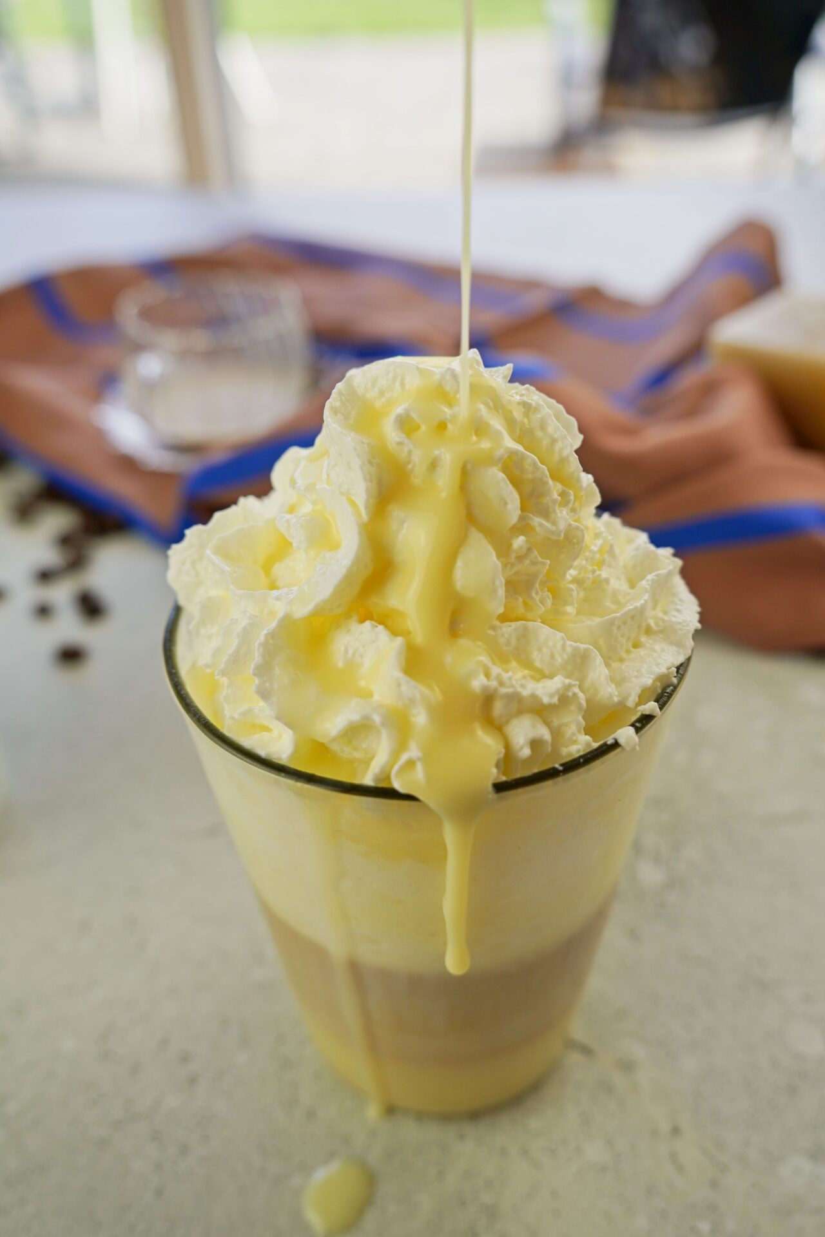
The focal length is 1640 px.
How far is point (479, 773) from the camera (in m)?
0.25
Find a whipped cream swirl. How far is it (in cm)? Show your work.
Pixel: (428, 591)
Edge pixels: (183, 606), (680, 576)
Size in the image = sqrt((680 - 183)**2 + (606 - 576)**2) = 498 px
True size ~ 8.2 cm
Depth = focal length * true size / size in the image = 1640 * 8.2 / 498 = 27.0 cm
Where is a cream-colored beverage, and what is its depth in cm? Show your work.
Pixel: (429, 719)
Edge pixels: (423, 360), (442, 1109)
Size in the image = sqrt((442 - 423)**2 + (1109 - 360)**2) = 749 px
True size ~ 12.5 cm
Depth = focal length * true size / size in the image = 1640 * 12.5 / 749 = 27.4 cm
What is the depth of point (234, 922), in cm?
36.7
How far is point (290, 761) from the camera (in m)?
0.26
